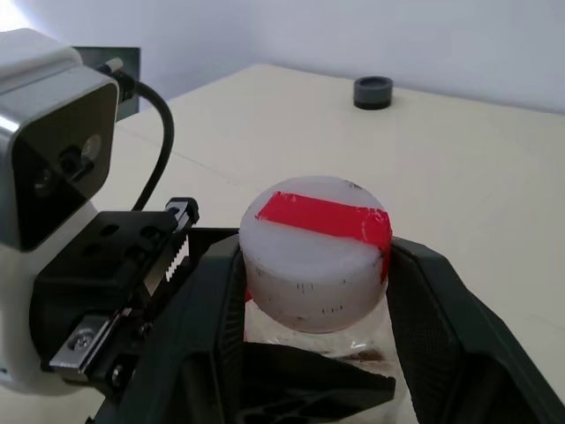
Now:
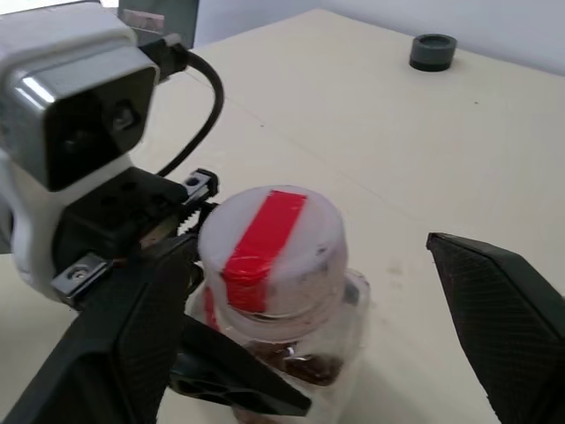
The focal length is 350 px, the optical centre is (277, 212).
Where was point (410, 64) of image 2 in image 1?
[354, 104]
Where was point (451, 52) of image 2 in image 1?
[390, 91]
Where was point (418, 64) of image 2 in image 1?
[360, 104]
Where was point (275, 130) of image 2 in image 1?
[239, 181]
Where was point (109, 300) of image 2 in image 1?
on the gripper
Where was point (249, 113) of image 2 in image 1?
[209, 167]
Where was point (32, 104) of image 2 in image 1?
moved
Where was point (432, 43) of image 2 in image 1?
[371, 84]
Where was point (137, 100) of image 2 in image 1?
moved
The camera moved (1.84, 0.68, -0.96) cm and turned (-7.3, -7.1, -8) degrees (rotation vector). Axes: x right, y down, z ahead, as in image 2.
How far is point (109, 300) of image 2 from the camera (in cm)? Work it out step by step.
In image 1: it moves with the camera, so can't triangulate
Depth by eye ≈ 6.5 cm
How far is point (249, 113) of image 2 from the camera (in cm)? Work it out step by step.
In image 1: (209, 167)
Lens distortion: small
With the camera's turn undone = (209, 167) rotated by (7.3, 7.1, 8) degrees = (262, 116)
Disparity in x = 262 - 249 = 13 px
Pixels from centre = 262 - 277 = -15 px
Depth = (focal length · move right - pixels from centre · move ahead) / disparity = (350 · 1.84 - (-15) · (-0.96)) / 13 = (644 - 14.4) / 13 = 629.6 / 13 = 48.4 cm
